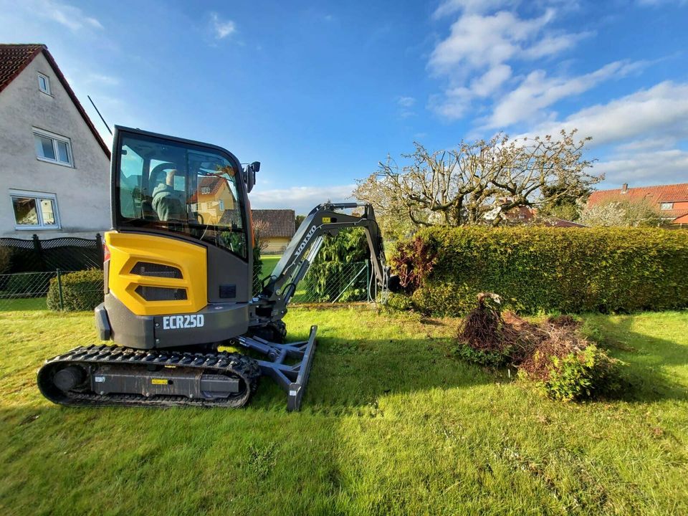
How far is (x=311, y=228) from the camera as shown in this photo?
4.36 m

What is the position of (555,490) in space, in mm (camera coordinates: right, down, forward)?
(1579, 1734, 2082)

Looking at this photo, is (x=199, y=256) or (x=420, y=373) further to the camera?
(x=420, y=373)

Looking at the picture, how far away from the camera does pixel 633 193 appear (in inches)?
1527

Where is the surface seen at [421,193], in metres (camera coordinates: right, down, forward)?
(3.30, -2.78, 11.98)

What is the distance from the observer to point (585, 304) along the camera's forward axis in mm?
6645

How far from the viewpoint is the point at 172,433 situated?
104 inches

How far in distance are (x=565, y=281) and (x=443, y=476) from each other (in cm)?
628

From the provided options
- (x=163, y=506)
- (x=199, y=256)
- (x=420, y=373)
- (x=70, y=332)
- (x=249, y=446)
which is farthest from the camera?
(x=70, y=332)

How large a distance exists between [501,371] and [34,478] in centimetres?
491

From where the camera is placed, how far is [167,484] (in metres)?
2.13

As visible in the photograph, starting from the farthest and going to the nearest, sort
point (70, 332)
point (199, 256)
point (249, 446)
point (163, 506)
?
point (70, 332), point (199, 256), point (249, 446), point (163, 506)

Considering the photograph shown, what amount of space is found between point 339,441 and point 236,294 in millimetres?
1894

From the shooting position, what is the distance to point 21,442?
260 cm

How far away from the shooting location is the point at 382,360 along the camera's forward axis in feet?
13.9

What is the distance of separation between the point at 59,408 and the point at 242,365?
2.07 m

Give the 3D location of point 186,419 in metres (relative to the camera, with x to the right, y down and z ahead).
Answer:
(-1.60, 1.64, 2.84)

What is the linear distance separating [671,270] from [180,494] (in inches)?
403

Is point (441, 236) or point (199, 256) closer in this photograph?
point (199, 256)

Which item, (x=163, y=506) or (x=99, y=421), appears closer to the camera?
(x=163, y=506)

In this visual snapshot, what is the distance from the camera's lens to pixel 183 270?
116 inches

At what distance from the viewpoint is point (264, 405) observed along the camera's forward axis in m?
3.12

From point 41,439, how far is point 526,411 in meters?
4.81
